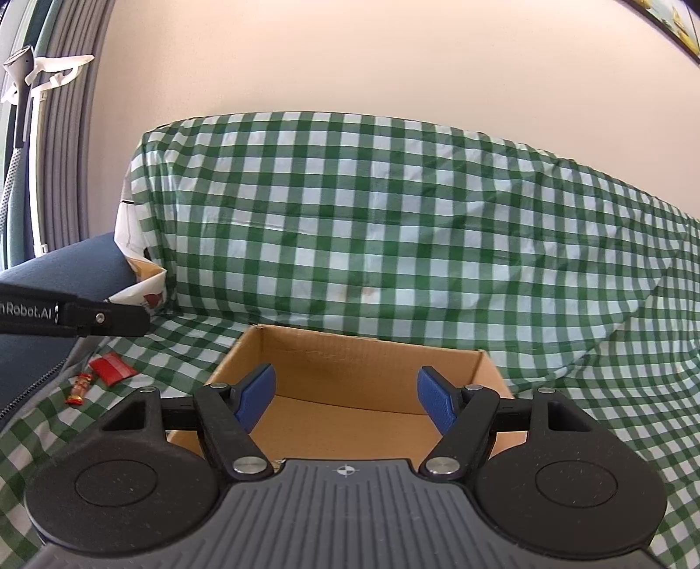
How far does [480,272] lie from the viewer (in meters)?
0.57

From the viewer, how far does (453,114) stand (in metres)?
0.64

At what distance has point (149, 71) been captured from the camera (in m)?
0.65

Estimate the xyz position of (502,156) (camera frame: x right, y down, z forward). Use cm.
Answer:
(31.7, -27.9, 56.9)

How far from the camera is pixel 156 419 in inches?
2.73

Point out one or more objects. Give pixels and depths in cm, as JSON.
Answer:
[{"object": "white paper bag", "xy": [146, 285], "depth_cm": 48.1}, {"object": "small wrapped candy", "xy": [80, 388], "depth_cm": 34.8}, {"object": "checked cloth", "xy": [394, 218], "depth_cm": 57.8}, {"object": "red snack packet", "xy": [112, 368], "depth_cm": 40.6}, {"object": "blue cushion", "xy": [65, 272], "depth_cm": 38.5}]

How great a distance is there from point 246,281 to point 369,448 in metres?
0.36

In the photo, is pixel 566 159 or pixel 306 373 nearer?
pixel 306 373

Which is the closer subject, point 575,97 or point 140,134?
point 575,97

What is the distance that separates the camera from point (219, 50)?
0.63 meters

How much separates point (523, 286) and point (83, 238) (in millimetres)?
1242

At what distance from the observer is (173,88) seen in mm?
670

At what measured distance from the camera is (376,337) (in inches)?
22.55

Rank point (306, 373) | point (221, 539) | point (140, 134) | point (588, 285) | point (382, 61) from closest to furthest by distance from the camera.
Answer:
point (221, 539) < point (306, 373) < point (588, 285) < point (382, 61) < point (140, 134)

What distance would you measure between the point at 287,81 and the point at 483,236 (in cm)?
56.7

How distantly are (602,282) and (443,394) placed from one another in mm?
702

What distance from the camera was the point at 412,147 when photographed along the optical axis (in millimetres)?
569

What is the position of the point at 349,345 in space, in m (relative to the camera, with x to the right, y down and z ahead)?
(0.003, 0.059, 0.367)
